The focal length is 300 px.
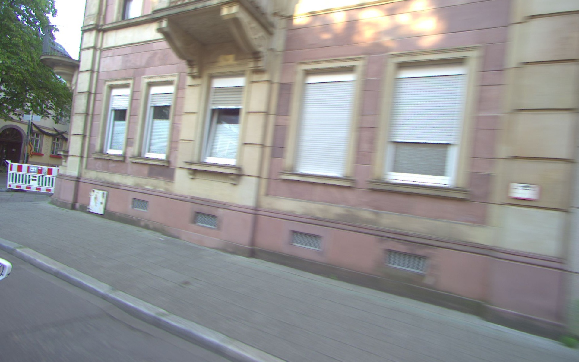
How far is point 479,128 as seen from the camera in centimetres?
426

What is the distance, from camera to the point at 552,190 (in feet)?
12.2

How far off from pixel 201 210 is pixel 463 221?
188 inches

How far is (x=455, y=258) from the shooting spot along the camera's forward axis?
420 cm

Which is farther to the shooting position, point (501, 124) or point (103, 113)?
point (103, 113)

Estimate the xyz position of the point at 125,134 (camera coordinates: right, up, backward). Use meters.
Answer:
(-4.37, 1.39, -7.86)

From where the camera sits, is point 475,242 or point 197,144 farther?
point 197,144

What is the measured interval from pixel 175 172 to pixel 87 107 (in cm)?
409

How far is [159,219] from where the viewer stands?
22.8 ft

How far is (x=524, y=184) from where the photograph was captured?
386 cm

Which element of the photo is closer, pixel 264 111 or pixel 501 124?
pixel 501 124

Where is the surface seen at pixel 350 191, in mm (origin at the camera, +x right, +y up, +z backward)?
(1009, -34, -5050)

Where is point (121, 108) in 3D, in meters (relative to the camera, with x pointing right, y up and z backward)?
(-4.73, 2.16, -8.31)

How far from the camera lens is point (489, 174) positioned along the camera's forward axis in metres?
4.18

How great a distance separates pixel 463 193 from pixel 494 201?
0.38 metres

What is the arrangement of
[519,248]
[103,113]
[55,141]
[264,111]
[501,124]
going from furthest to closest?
[55,141] > [103,113] > [264,111] > [501,124] > [519,248]

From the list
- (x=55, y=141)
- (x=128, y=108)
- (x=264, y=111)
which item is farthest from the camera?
(x=55, y=141)

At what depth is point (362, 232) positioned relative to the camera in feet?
15.8

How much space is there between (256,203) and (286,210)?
0.65m

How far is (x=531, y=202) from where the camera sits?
3.82 metres

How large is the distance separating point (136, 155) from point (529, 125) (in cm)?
802

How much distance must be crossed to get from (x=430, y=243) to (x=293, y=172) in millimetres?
2590

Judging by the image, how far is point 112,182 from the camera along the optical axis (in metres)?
7.98
